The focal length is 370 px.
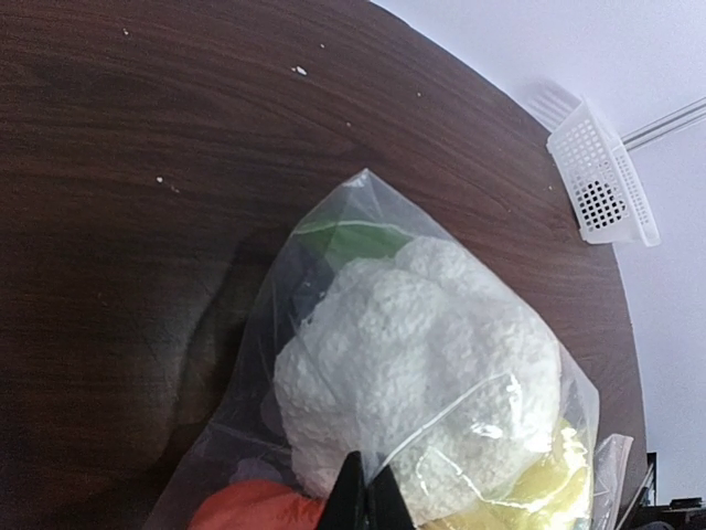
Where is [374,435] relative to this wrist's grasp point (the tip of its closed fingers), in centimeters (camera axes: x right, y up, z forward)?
(0.2, 1.5, -0.9)

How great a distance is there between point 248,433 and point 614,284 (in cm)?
70.3

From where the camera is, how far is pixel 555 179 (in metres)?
0.527

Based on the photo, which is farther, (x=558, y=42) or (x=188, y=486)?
(x=558, y=42)

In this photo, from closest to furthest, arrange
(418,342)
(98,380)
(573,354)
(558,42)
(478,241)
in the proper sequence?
(418,342) < (98,380) < (478,241) < (573,354) < (558,42)

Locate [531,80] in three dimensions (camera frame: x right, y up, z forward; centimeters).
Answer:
(27.9, 32.4, 51.2)

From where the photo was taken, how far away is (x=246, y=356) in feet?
0.534

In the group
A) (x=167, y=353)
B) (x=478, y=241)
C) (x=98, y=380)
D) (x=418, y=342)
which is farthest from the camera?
(x=478, y=241)

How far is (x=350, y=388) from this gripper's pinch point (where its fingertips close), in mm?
25

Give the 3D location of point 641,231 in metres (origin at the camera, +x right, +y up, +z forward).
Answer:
(0.398, 0.064, 0.424)

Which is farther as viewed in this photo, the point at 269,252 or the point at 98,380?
the point at 269,252

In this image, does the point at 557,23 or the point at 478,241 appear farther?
the point at 557,23

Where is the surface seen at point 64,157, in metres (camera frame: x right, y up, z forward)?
(-0.140, 0.056, 0.130)

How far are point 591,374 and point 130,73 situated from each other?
0.557 m

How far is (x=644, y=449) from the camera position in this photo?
546 mm

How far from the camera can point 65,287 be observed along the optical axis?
120 mm

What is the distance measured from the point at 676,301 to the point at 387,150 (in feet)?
2.450

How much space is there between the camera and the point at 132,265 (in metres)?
0.142

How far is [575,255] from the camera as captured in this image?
0.477 metres

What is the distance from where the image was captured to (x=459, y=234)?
0.298m

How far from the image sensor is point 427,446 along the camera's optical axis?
0.084 m

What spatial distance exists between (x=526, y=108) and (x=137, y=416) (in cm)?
67.0

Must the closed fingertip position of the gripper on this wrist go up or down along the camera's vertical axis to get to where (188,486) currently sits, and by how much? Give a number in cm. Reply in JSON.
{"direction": "down", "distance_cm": 3.6}

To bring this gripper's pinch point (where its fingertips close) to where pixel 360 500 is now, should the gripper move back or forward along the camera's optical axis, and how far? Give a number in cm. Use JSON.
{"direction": "back", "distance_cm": 2.2}

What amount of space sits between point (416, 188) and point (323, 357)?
208 mm

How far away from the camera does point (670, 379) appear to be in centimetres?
58.7

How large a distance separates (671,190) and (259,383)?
902 mm
